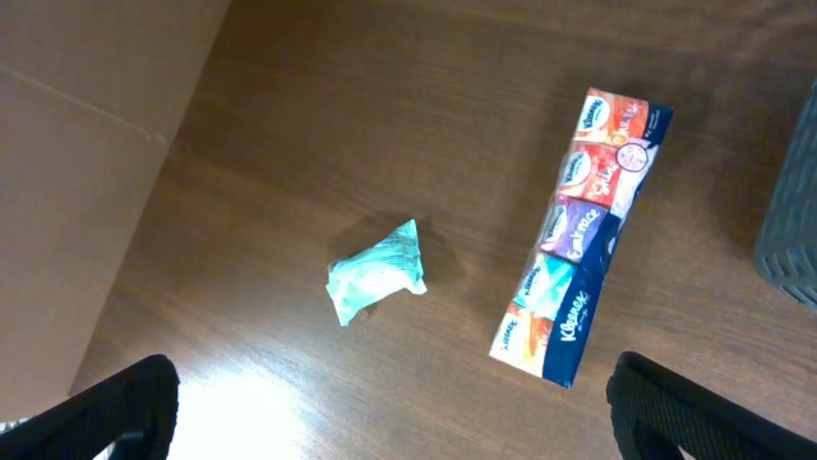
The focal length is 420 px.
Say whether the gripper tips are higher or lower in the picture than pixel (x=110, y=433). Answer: higher
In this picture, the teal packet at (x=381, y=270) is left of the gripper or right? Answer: left
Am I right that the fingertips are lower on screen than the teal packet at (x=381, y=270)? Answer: yes
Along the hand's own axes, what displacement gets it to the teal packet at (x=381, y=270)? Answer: 29 mm left, 154 mm down, 299 mm forward
